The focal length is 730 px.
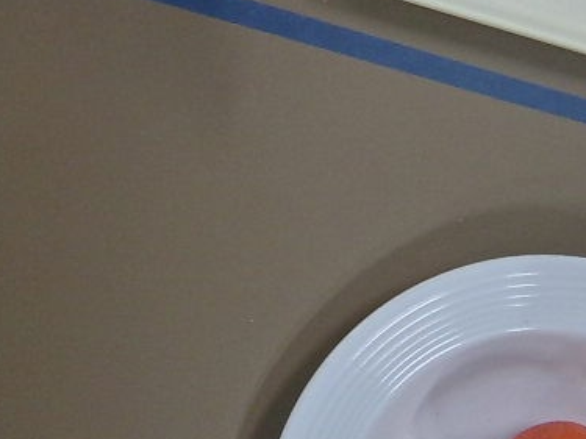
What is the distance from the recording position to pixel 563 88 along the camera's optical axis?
0.972 ft

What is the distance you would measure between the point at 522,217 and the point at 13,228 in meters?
0.20

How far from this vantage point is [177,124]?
10.78 inches

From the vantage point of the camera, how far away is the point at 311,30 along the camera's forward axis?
0.903ft

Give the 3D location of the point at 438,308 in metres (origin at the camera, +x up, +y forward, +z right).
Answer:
(-0.034, 0.273, 0.055)

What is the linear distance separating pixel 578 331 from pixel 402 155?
98mm

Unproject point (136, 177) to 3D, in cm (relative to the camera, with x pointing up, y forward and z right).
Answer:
(1.6, 27.4, -5.8)

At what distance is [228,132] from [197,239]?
0.141 ft

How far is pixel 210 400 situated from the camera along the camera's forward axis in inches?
11.45

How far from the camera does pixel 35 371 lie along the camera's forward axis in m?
0.28

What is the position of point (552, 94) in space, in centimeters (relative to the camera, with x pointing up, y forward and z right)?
(5.2, 29.5, 10.8)

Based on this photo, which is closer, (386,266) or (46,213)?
(46,213)

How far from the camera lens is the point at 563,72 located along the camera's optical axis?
0.968 feet

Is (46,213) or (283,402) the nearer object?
(46,213)

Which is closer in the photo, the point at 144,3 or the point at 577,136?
the point at 144,3

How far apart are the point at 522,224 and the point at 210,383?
14.4cm

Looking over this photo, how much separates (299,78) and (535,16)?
9.9 cm

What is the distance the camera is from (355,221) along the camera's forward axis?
0.29 meters

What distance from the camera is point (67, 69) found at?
0.870 ft

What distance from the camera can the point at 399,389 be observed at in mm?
277
